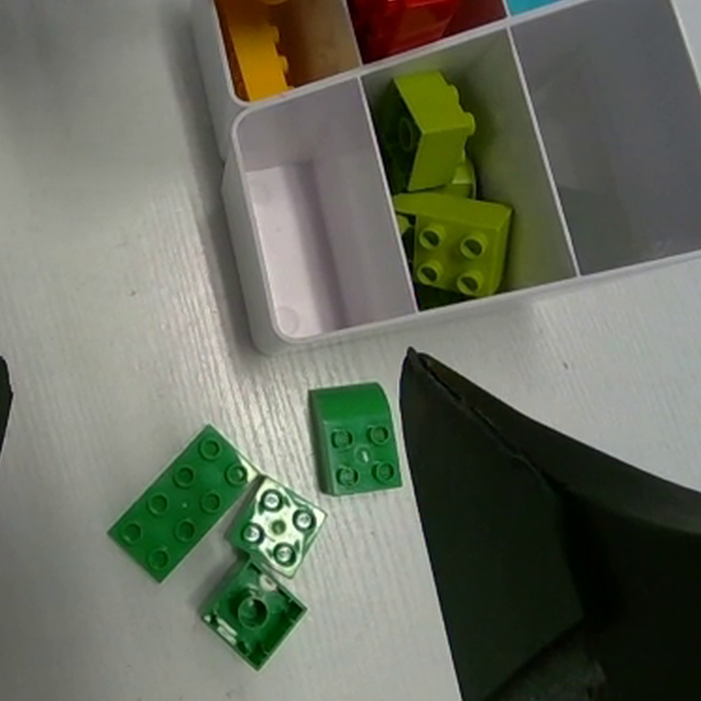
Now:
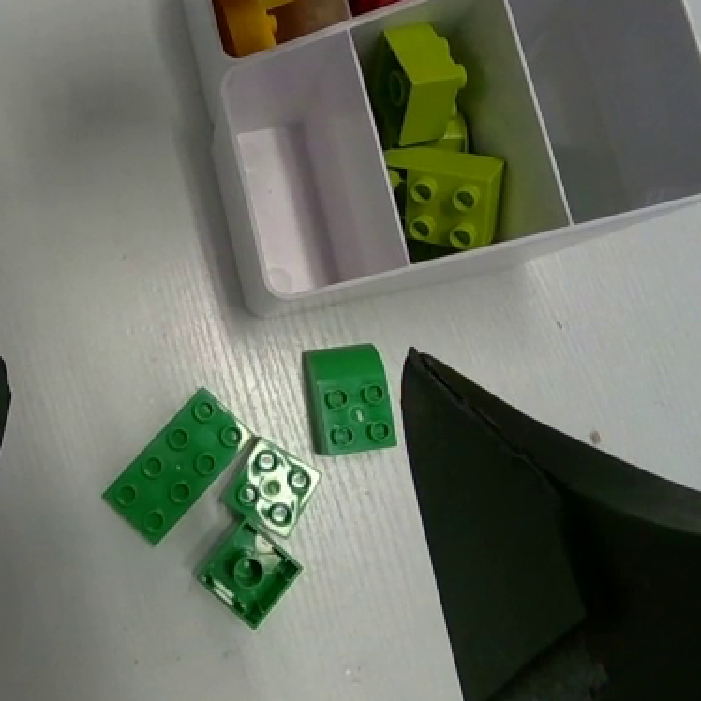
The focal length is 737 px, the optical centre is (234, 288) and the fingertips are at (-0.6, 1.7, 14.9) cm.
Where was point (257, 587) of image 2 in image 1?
[261, 627]
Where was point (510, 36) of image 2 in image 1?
[518, 83]
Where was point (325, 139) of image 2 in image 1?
[334, 179]
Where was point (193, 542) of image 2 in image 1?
[198, 581]
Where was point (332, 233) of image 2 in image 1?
[340, 274]
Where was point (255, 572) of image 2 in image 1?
[259, 612]
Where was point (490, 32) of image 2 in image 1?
[498, 80]
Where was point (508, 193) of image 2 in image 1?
[516, 242]
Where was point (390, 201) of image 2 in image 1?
[398, 247]
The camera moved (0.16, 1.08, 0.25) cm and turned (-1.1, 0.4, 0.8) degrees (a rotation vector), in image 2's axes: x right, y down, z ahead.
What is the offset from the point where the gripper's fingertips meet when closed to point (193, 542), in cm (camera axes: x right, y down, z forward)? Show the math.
Same point in image 1: (198, 581)
Lens distortion: small
Without the rotation = (198, 581) rotated by (1.1, -0.4, -0.8) degrees = (197, 565)
Shift in y = 565 - 542 = 23 px
Pixels from centre = 565 - 288 = 277 px
Depth = (focal length * move down - pixels from centre * move ahead) / shift = (737 * 1.08 - 277 * 0.25) / 23 = (795.96 - 69.25) / 23 = 726.71 / 23 = 31.6 cm
Right of the camera = (x - centre x) * depth / focal length = (193 - 234) * 31.6 / 737 = -1.8 cm
Down from the camera = (y - centre y) * depth / focal length = (542 - 288) * 31.6 / 737 = 10.9 cm
From the fingertips = (right, down, depth) - fingertips = (-1.8, 10.9, 31.6) - (-0.6, 1.7, 14.9) = (-1.2, 9.2, 16.7) cm
Between the fingers? no
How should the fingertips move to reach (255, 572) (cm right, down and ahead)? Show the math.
Same point in image 1: (259, 612)
Lens distortion: small
Without the rotation = (259, 612) rotated by (1.1, -0.4, -0.8) degrees = (258, 595)
Shift in y = 595 - 572 = 23 px
Pixels from centre = 595 - 288 = 307 px
Depth = (focal length * move down - pixels from centre * move ahead) / shift = (737 * 1.08 - 307 * 0.25) / 23 = (795.96 - 76.75) / 23 = 719.21 / 23 = 31.3 cm
Right of the camera = (x - centre x) * depth / focal length = (255 - 234) * 31.3 / 737 = 0.9 cm
Down from the camera = (y - centre y) * depth / focal length = (572 - 288) * 31.3 / 737 = 12.1 cm
From the fingertips = (right, down, depth) - fingertips = (0.9, 12.1, 31.3) - (-0.6, 1.7, 14.9) = (1.5, 10.4, 16.4) cm
Between the fingers? no
